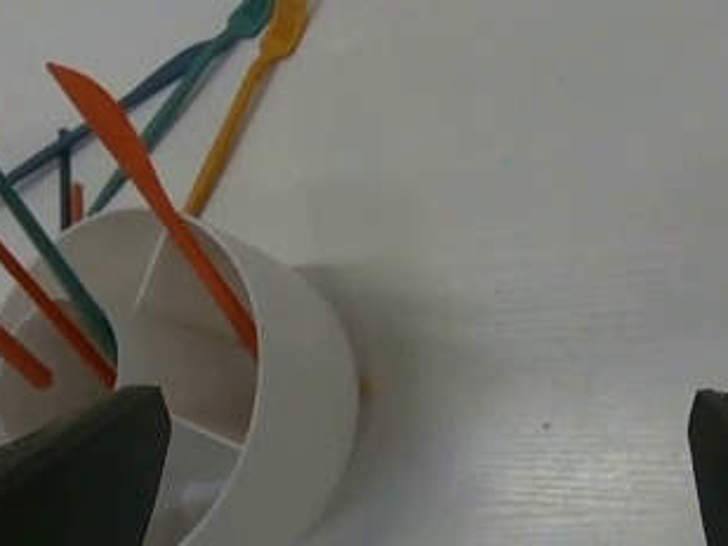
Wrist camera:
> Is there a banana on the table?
No, there isn't.
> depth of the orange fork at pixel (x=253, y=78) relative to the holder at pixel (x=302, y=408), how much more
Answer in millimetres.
148
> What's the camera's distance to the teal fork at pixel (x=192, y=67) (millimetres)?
515
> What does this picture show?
A pale, round divided container holds orange and teal utensils on a white surface, with more colourful utensils including forks lying behind it and dark gripper fingers at the edges.
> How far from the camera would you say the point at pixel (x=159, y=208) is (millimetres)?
369
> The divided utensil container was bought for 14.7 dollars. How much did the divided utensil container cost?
It cost 14.7 dollars.
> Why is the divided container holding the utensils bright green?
The container is actually white or pale grey, not bright green.
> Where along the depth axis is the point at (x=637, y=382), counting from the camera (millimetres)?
356
